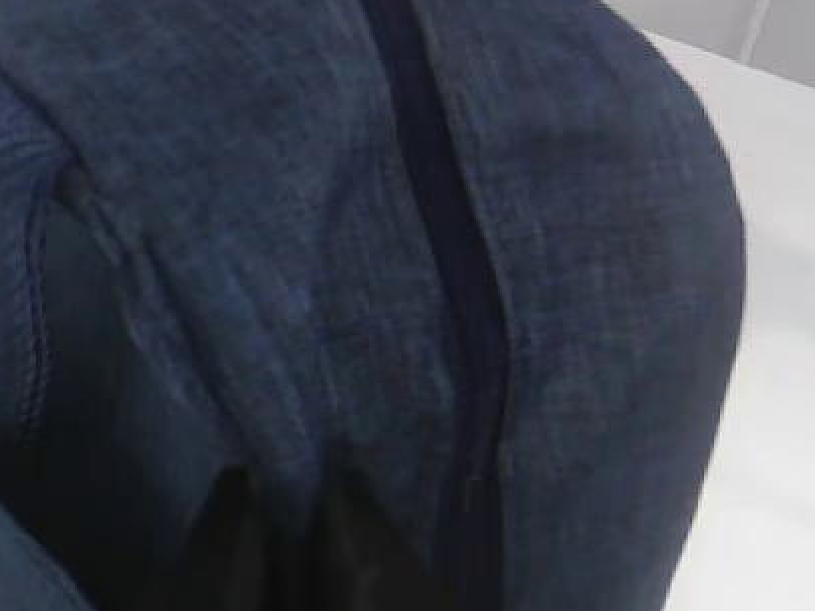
Input: Please find the distance between the bag located at <212, 158> and the gripper's fingertips. Report lengths in millimetres.
Output: The bag located at <212, 158> is 48 mm away.
